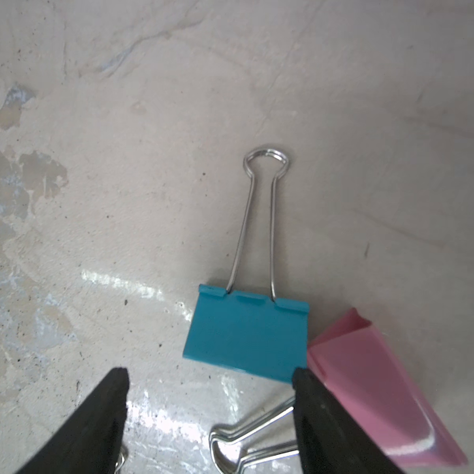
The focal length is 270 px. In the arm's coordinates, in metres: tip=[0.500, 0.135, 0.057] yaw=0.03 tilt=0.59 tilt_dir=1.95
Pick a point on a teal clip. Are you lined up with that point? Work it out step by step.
Teal clip: at (247, 333)
Spot straight below the gripper: (221, 367)
Error right in the image ≈ 0.010 m
Error up in the image ≈ 0.014 m
Image right, in the arm's axes = (cos(yaw), sin(yaw)) = (cos(0.03), sin(0.03)) = (1.000, 0.030)
Image up, in the arm's axes = (-sin(yaw), cos(yaw)) = (-0.030, 1.000)
Move = error right × image right + error up × image up = 0.010 × (1.000, 0.030) + 0.014 × (-0.030, 1.000) = (0.010, 0.014) m
Goal = tip + move = (0.500, 0.135) + (0.010, 0.014) = (0.510, 0.149) m
Length of the move = √(0.010² + 0.014²) = 0.017 m
Lined up (within 0.02 m)? 0.017 < 0.02, so yes
